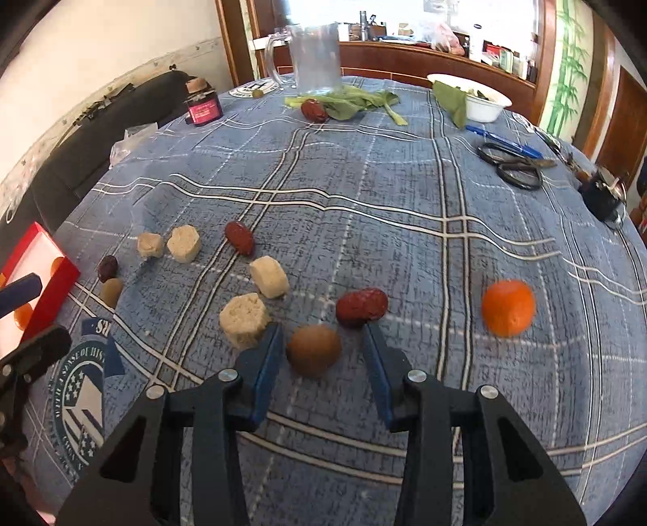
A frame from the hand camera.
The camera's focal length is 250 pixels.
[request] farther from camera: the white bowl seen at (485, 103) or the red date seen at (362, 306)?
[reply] the white bowl
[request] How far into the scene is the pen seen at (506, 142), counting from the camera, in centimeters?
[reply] 25 cm
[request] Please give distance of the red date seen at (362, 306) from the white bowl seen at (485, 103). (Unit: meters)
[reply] 0.37 m
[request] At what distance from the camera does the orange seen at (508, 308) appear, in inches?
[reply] 4 in
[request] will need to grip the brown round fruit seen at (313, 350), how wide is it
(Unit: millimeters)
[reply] 24 mm
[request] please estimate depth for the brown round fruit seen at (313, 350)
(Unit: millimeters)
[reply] 106 mm
